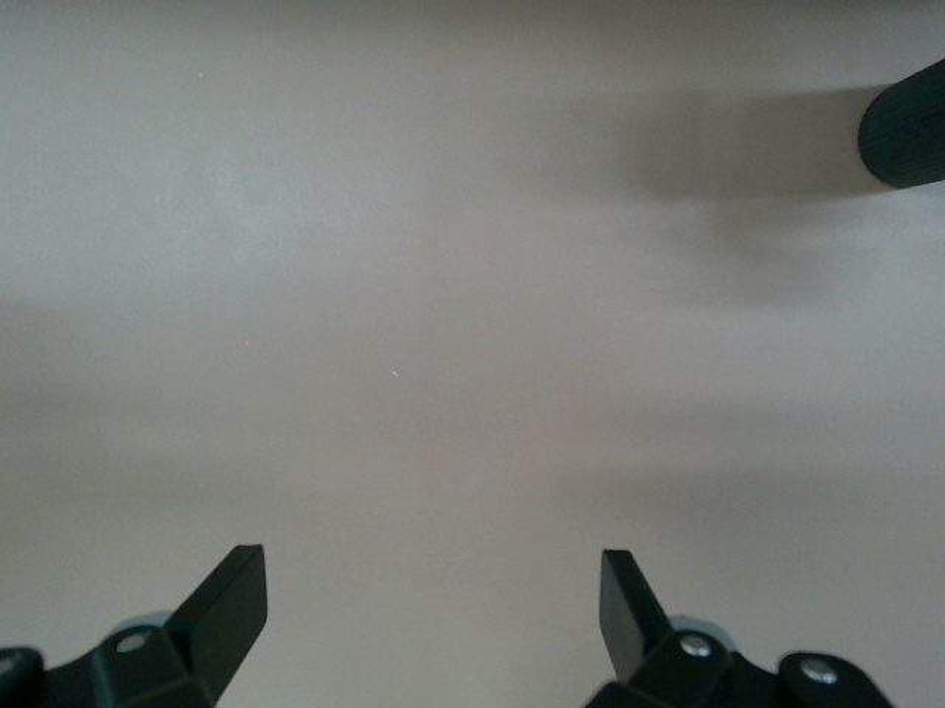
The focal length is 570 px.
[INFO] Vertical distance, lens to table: 56 centimeters
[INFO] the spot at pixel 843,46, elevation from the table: 0 centimeters
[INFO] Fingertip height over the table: 40 centimeters
